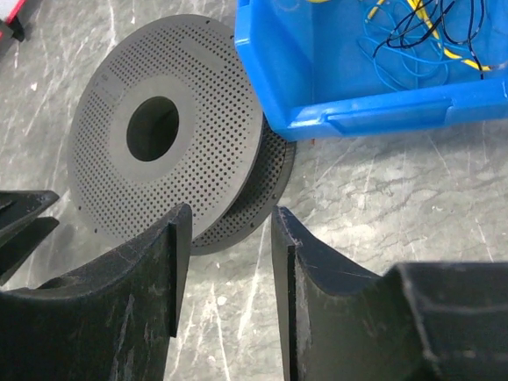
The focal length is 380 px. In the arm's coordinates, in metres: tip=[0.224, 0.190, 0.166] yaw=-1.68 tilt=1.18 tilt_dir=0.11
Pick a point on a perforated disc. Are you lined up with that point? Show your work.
Perforated disc: at (168, 125)
Spot straight below the gripper: (339, 241)
Gap right in the picture ≈ -0.135 m
Gap up in the picture ≈ 0.103 m
Picture right, in the arm's axes = (cos(yaw), sin(yaw)) = (cos(-1.68), sin(-1.68)) = (-0.109, -0.994)
Picture up, in the arm's axes = (-sin(yaw), cos(yaw)) = (0.994, -0.109)
Move = gap right × picture right + gap up × picture up = -0.135 × (-0.109, -0.994) + 0.103 × (0.994, -0.109) = (0.117, 0.123) m
Goal = tip + move = (0.224, 0.190) + (0.117, 0.123) = (0.341, 0.313) m
Distance to move = √(0.117² + 0.123²) = 0.170 m
Lined up (within 0.02 m)? 0.170 ≥ 0.02, so no
